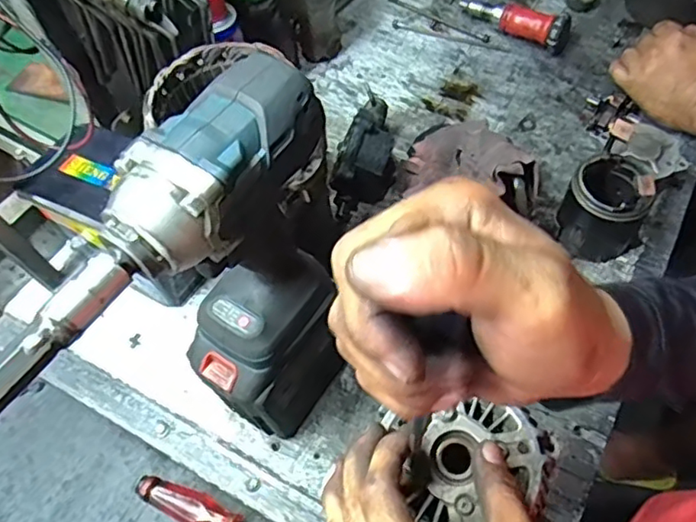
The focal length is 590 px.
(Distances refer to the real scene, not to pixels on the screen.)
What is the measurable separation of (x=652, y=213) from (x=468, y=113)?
251mm

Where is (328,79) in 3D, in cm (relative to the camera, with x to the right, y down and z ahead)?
(-2.4, -24.1, 78.2)

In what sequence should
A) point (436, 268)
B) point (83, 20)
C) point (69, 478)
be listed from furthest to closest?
1. point (69, 478)
2. point (83, 20)
3. point (436, 268)

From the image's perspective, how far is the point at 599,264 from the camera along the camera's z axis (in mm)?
610

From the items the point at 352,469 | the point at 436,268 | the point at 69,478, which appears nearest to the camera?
the point at 436,268

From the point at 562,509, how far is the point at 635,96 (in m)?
0.479

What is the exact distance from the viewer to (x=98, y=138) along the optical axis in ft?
1.858

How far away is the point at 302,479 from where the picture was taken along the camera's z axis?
21.07 inches

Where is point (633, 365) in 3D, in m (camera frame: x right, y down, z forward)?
(0.112, 0.041, 0.226)

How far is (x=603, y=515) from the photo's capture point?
0.781 metres

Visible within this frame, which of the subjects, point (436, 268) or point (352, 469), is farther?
point (352, 469)

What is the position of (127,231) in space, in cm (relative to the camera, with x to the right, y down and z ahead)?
(-9.9, -1.4, 28.2)

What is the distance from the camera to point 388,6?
2.787ft

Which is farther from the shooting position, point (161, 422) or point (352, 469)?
point (161, 422)

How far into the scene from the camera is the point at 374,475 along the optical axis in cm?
31.0

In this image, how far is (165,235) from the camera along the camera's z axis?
28.4 cm

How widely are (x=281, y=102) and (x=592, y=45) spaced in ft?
2.092

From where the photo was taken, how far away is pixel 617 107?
27.64 inches

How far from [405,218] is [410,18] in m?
0.719

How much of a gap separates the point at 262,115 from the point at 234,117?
1.4 cm

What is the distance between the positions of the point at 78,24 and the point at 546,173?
19.85 inches

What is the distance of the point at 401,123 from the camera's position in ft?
2.391

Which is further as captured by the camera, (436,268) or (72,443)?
(72,443)
